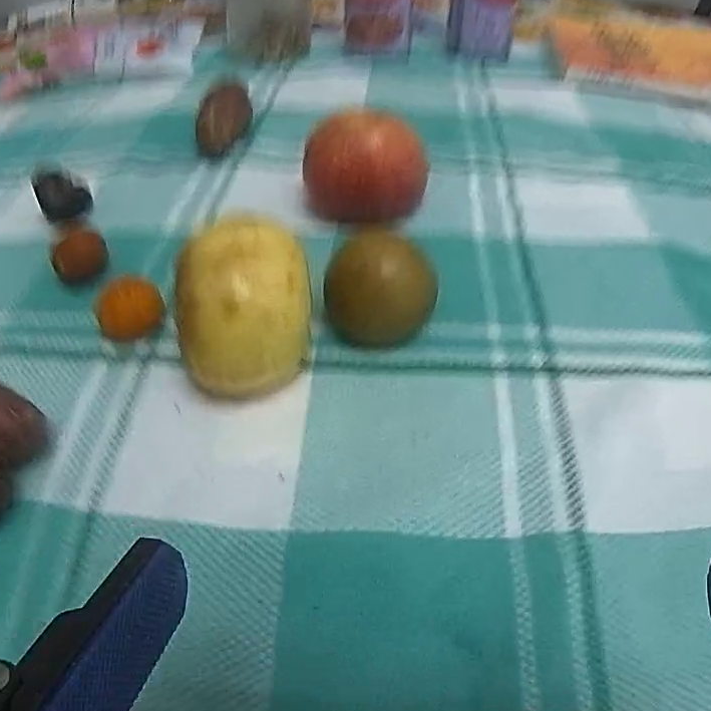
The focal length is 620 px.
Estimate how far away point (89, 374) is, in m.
0.243
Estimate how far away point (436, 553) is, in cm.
20.1
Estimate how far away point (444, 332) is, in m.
0.276
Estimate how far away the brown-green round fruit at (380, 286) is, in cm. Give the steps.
Actual size ≈ 5.1 cm
Endpoints: (380, 227), (380, 349)
Size in pixels = 349 − 227 = 122 px
Depth = focal length × actual size ÷ size in pixels = 620 × 5.1 ÷ 122 = 25.9 cm
